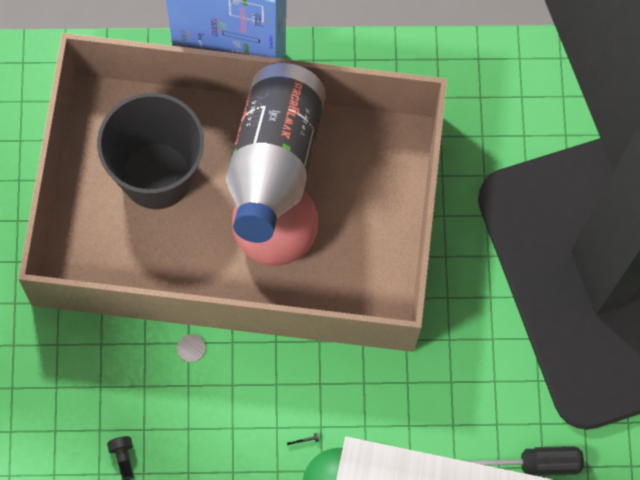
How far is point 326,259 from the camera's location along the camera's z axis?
139.0 centimetres

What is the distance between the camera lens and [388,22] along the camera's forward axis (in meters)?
2.33

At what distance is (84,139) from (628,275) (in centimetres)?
44.8

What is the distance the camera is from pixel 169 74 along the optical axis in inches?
55.43

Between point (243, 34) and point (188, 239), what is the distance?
0.17 m

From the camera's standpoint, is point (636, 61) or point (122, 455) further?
point (122, 455)

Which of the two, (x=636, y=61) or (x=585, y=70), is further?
(x=585, y=70)

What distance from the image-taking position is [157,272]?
1383mm

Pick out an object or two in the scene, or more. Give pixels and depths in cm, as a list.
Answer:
- bottle (274, 147): 129.0 cm
- screwdriver (544, 461): 132.8 cm

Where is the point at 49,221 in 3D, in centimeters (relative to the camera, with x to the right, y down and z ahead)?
(-21.3, -1.5, 138.7)

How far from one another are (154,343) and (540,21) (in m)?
1.11

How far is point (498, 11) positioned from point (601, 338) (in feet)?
3.40

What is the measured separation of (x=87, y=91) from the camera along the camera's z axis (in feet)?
4.68

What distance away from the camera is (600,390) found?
1356mm

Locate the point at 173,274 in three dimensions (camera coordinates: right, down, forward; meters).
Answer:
(-0.115, 0.027, 1.383)

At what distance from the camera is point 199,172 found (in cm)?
140.9

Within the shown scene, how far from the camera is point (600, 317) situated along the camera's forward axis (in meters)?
1.37
